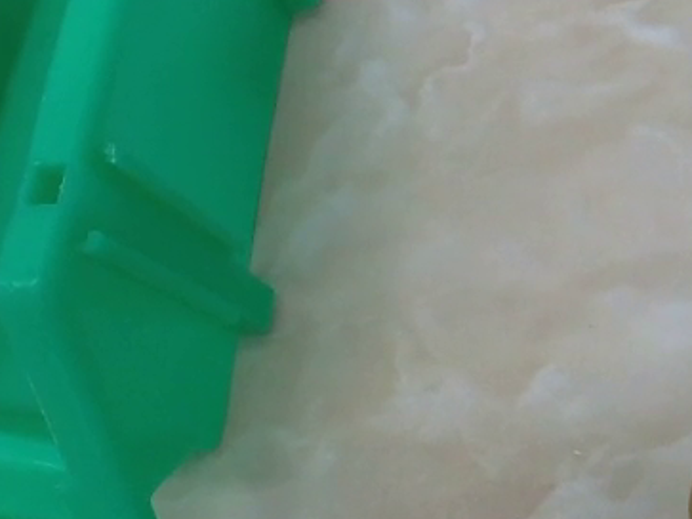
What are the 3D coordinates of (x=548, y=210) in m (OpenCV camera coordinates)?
(0.044, -0.011, 0.164)

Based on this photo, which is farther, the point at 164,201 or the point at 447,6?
the point at 447,6

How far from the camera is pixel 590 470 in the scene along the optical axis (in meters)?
0.14

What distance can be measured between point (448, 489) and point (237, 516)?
0.155 feet

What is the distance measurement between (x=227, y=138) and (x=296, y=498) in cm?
8.0

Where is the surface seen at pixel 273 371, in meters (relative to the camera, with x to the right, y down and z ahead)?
(-0.017, 0.025, 0.175)

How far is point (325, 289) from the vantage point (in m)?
0.18

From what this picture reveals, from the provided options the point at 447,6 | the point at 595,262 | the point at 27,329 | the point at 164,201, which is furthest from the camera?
the point at 447,6

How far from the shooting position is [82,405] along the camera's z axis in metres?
0.12

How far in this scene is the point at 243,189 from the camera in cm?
18.0

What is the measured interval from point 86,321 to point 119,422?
2.1 cm

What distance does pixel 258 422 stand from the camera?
6.79 inches

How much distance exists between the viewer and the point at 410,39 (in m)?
0.19

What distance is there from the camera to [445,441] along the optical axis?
0.16m

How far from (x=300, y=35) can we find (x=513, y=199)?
0.08 meters

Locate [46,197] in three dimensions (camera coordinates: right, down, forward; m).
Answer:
(-0.046, -0.009, 0.113)

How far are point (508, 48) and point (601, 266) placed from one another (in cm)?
5.9

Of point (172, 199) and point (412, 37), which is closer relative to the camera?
point (172, 199)

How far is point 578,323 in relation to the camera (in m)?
0.15

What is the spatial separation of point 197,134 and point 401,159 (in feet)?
0.17

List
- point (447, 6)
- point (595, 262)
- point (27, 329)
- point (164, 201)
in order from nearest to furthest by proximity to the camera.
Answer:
point (27, 329) → point (164, 201) → point (595, 262) → point (447, 6)

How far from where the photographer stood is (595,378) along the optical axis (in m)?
0.15

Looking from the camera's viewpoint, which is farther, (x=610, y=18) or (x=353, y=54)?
(x=353, y=54)
